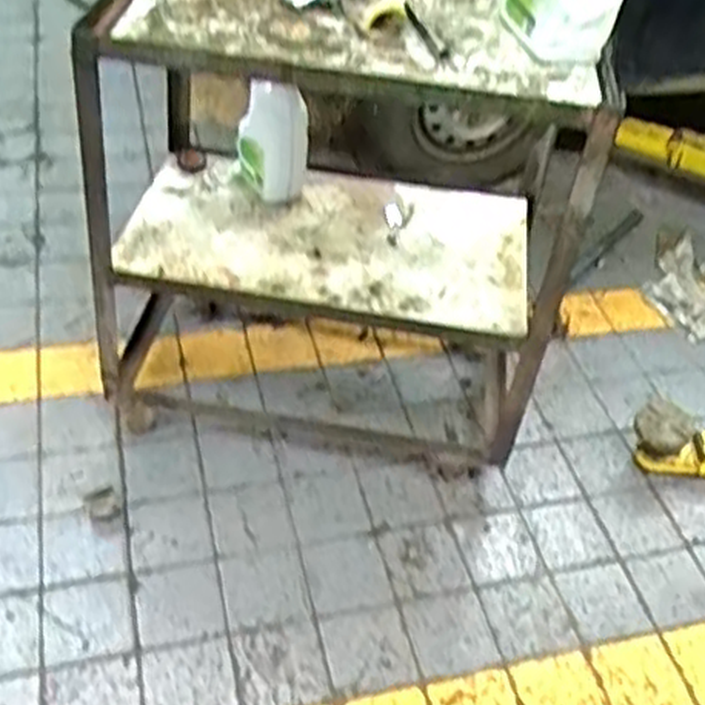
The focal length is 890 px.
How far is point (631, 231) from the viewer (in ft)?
8.652

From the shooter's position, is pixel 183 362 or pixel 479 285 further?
pixel 183 362

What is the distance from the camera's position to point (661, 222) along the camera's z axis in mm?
2659

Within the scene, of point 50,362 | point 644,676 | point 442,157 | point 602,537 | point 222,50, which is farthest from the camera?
point 442,157

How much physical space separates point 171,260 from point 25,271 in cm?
62.2

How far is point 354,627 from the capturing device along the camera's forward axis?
1.614 meters

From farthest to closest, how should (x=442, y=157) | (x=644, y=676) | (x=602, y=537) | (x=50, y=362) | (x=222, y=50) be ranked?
(x=442, y=157) > (x=50, y=362) > (x=602, y=537) > (x=644, y=676) > (x=222, y=50)

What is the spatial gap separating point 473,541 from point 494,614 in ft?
0.523

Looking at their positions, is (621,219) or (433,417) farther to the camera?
(621,219)

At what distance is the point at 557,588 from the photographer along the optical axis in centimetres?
169.4

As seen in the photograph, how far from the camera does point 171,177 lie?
1.818m

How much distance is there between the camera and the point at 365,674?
1555 mm

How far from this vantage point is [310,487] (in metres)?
1.817

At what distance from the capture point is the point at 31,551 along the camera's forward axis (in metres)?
1.683

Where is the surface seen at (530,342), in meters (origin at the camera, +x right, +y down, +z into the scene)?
(0.317, -0.018, 1.586)

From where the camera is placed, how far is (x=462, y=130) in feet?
8.187

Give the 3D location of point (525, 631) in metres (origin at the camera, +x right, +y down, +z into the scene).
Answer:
(0.316, 0.509, 1.638)

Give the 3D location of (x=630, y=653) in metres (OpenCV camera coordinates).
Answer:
(0.505, 0.546, 1.629)

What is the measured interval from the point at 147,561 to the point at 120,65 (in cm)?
137.7

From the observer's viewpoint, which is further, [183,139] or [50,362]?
[50,362]

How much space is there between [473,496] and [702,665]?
0.518 metres

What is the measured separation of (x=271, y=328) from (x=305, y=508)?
0.475 meters

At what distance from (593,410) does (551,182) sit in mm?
568
